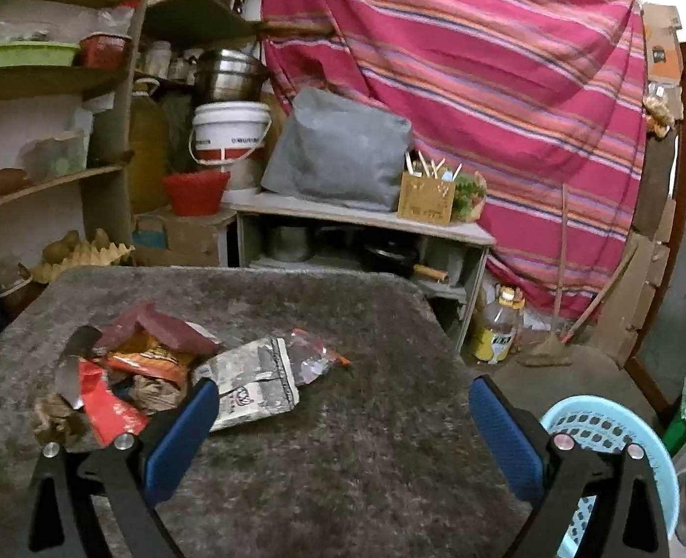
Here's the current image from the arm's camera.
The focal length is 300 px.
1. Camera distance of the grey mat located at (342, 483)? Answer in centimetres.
19.6cm
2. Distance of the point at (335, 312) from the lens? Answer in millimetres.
437mm
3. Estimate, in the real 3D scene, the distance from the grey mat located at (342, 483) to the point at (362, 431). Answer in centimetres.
5.9cm
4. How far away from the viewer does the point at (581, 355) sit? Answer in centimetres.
118.7cm
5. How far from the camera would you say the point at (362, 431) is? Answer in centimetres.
24.8cm
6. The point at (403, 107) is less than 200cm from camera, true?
Yes
